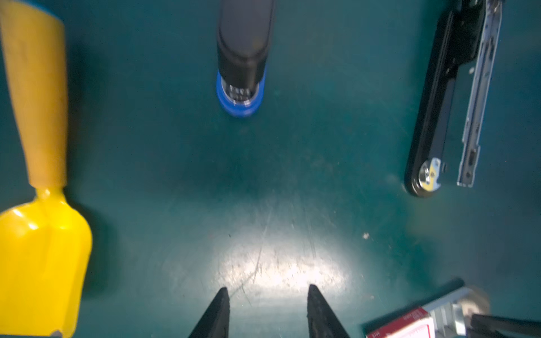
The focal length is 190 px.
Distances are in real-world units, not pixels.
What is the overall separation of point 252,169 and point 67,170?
0.140m

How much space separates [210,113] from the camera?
154 mm

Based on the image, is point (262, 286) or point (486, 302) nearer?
point (262, 286)

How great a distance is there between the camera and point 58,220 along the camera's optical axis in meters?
0.141

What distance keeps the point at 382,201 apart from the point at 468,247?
0.395ft

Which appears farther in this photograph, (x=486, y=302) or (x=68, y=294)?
(x=486, y=302)

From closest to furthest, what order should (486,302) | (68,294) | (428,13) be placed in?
(68,294) → (428,13) → (486,302)

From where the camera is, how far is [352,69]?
0.167m

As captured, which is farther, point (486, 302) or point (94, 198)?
point (486, 302)

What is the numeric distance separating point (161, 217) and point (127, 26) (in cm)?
13.7

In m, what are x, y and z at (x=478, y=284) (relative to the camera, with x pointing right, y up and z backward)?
(0.242, -0.110, -0.216)

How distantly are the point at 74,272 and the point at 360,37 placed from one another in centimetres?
29.2

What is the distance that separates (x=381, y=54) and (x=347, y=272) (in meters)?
0.194

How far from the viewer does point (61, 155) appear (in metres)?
0.132

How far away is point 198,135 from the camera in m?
0.155

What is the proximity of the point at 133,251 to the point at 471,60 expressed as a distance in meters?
0.315

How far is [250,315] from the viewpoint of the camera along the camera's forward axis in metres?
0.179

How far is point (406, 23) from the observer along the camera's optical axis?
17.0 cm

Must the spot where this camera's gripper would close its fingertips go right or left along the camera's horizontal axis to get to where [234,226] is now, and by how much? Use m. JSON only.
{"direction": "left", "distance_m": 0.028}

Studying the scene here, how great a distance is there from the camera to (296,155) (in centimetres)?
16.8

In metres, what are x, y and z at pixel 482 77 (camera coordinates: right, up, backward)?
(0.175, 0.079, -0.154)

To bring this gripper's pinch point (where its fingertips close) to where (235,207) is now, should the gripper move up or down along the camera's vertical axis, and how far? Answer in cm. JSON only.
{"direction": "up", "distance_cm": 2.8}

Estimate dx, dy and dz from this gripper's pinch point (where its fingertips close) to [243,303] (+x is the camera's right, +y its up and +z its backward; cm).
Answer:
(-2.1, -5.6, -8.3)

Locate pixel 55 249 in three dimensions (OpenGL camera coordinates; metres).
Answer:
(-0.159, -0.048, -0.141)

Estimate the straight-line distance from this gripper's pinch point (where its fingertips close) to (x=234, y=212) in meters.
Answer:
0.081

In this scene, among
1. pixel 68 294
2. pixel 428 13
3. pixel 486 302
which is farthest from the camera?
pixel 486 302

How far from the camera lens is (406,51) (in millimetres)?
173
